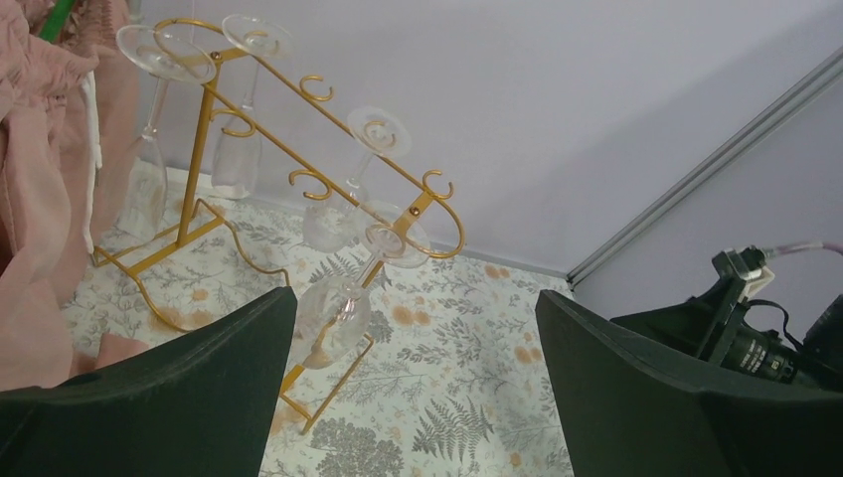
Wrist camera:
Would the gripper fingertips undershoot the pink fabric garment at pixel (x=45, y=163) given a forward move of 0.1 m? (yes/no)
No.

Hey, is the rack at pixel (x=428, y=196) at most 0.2 m away from the gripper's fingertips if you measure in a straight line? (yes/no)
No.

Which way do you shift the gripper sideways to widen the gap between it and the pink fabric garment at pixel (x=45, y=163)?
Right.

